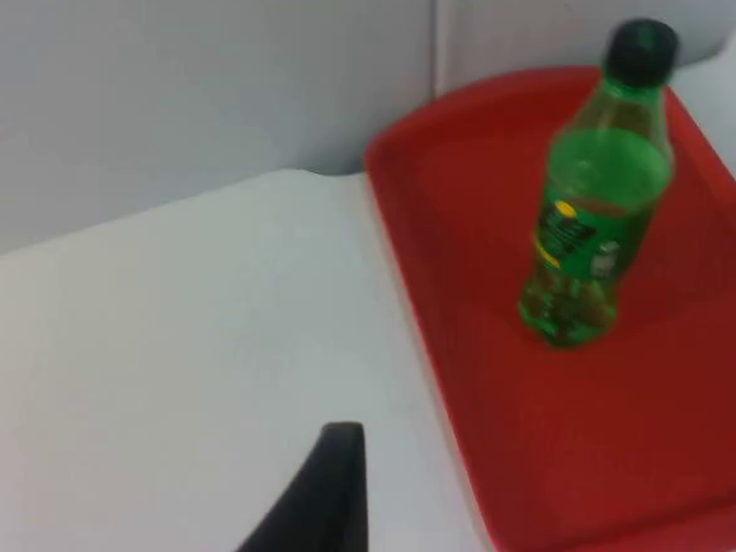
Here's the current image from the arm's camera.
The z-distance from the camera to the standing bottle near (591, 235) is 40.1 centimeters.
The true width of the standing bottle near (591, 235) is 5.9 centimeters.
